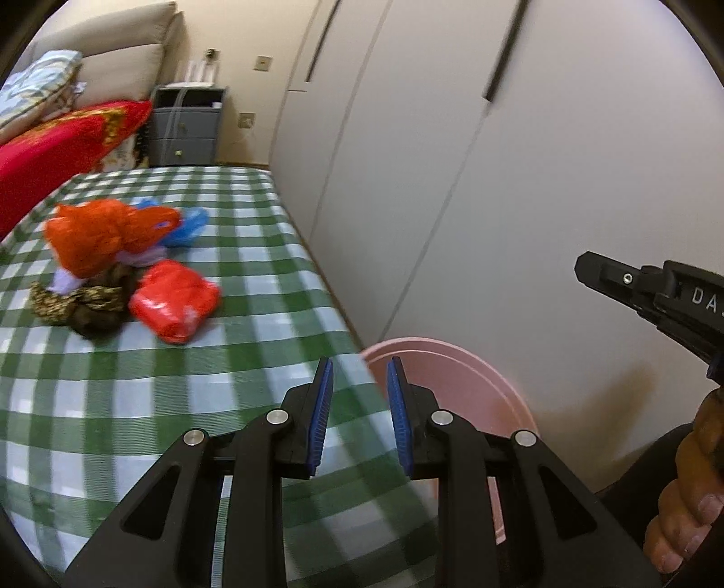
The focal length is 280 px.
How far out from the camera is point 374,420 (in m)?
0.186

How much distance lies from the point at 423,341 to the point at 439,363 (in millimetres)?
43

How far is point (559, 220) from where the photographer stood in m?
0.245

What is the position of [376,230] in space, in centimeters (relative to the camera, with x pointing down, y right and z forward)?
(-13.0, 2.8, 55.2)

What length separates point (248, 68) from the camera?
100.1 centimetres

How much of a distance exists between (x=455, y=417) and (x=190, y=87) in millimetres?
1387

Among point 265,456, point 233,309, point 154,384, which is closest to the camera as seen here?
point 265,456

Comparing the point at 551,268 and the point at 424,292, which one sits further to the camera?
the point at 424,292

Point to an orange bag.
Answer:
(97, 234)

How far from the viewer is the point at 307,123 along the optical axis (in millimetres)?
874

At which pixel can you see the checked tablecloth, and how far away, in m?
[136,407], 0.126 m

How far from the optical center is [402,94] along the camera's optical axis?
43.7cm

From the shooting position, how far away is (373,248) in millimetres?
562

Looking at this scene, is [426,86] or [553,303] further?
[426,86]

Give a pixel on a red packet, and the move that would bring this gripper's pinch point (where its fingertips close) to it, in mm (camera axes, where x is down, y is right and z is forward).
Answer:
(174, 301), offset (-30, -142, 46)

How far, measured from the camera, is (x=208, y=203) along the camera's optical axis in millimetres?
365

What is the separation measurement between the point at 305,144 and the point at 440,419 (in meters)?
1.027

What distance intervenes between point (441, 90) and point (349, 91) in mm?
368

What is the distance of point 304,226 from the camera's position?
0.902 m

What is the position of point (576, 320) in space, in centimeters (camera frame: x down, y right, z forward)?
(2.7, 23.2, 23.6)
